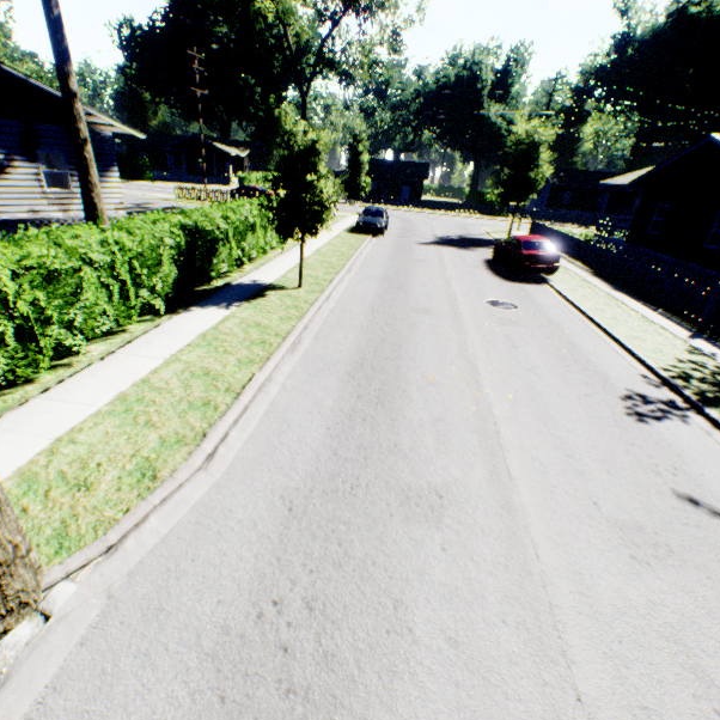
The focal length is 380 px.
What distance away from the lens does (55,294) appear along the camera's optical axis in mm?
6844

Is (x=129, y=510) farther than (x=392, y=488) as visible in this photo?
No

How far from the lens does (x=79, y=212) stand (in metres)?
17.1

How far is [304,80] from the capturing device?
6768 centimetres

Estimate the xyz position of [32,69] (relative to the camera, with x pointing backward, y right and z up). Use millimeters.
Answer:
(-75064, -65118, 57759)

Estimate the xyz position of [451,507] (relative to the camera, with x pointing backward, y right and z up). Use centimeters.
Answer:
(-504, 120, -193)

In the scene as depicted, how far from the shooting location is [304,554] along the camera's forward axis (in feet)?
13.9

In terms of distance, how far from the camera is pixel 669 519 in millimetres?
5181

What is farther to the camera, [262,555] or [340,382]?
[340,382]

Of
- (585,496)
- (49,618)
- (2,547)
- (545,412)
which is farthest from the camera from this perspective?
(545,412)

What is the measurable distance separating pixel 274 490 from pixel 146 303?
6.82 m

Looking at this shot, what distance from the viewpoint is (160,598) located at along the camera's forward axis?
3705 mm

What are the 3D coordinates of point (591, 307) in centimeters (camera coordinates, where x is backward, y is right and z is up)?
(-1377, 833, 188)

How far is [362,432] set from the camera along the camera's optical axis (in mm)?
6321

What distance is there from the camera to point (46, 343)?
22.6ft

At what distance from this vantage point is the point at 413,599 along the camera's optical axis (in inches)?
154

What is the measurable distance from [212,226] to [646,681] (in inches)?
527

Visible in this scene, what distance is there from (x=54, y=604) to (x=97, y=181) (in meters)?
15.6

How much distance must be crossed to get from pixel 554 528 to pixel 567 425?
105 inches

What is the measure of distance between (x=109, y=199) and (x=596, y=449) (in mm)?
21497

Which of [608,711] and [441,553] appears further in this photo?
[441,553]

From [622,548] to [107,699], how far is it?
5436mm

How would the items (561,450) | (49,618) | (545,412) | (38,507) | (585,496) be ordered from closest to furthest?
(49,618), (38,507), (585,496), (561,450), (545,412)
